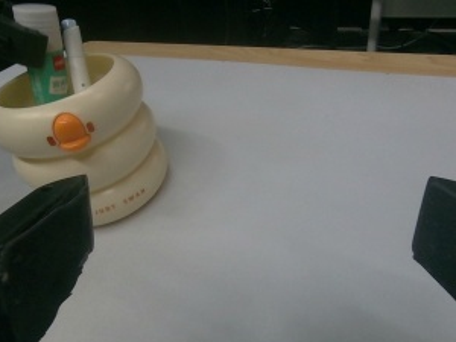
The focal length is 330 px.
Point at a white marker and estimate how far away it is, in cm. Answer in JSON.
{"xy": [76, 43], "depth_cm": 22.2}
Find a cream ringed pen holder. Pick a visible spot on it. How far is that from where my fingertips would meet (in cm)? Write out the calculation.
Where the fingertips would meet: at (244, 189), depth ≈ 11.2 cm
Cream ringed pen holder: at (85, 134), depth ≈ 19.0 cm
Forward = object depth - fingertip depth = 19.0 - 11.2 = 7.8 cm
Right of the fingertips ≈ -8.5 cm
Down from the fingertips ≈ -2.7 cm
Total distance = sqrt(forward^2 + right^2 + down^2) = sqrt(7.8^2 + (-8.5)^2 + (-2.7)^2) = 11.8 cm
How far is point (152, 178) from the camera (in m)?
0.24
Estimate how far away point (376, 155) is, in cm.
25.3
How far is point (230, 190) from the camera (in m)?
0.25
